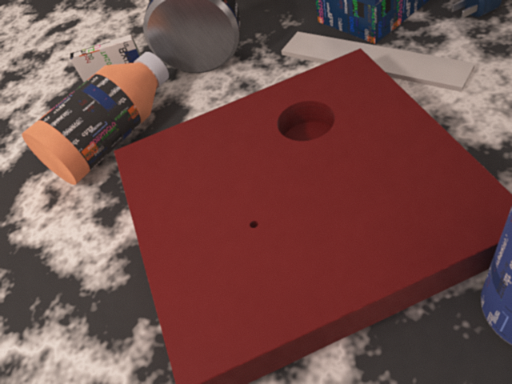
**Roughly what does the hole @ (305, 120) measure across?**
4.2cm

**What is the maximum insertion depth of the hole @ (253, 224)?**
0.6cm

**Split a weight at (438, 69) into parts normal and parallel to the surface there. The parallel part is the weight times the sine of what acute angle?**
0 deg

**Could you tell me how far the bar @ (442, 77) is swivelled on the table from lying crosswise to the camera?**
32 deg

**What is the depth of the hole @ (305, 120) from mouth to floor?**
2.2cm

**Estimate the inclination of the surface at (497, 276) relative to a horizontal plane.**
90 deg

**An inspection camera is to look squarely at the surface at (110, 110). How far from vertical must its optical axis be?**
58 deg

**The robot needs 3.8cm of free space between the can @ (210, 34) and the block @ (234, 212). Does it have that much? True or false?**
true

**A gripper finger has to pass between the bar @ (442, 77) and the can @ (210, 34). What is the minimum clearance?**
4.2cm

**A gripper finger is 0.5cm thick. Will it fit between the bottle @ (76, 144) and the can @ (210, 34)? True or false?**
true

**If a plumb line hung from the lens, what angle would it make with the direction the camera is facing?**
40 deg

